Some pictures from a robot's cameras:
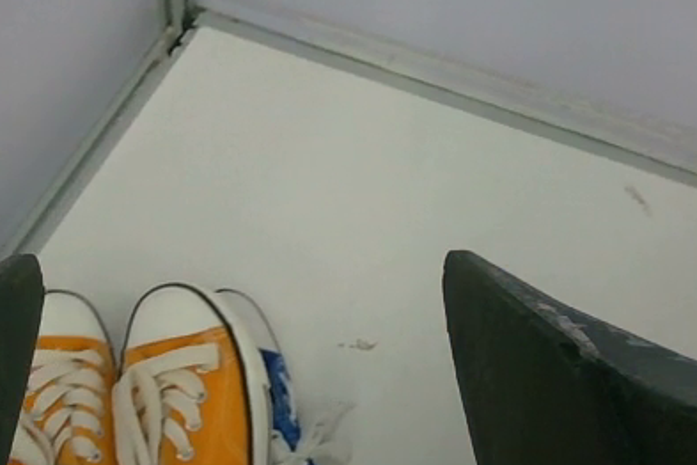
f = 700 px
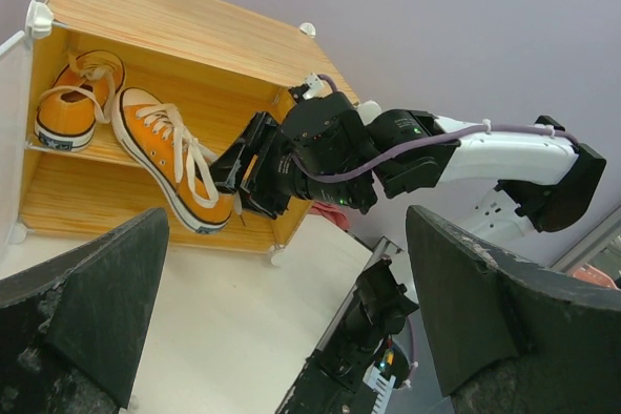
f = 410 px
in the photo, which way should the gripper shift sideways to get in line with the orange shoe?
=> left
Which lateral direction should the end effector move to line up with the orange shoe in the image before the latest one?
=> left
